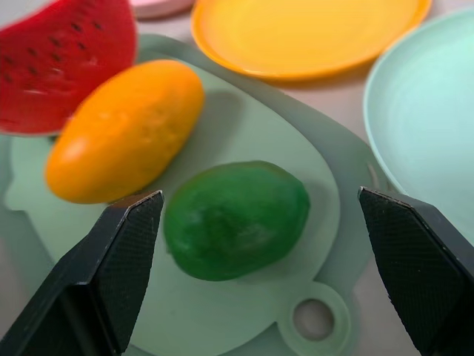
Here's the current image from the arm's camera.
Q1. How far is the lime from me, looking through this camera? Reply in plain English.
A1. That's 12.1 cm.

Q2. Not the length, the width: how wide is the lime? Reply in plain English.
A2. 6.9 cm or so.

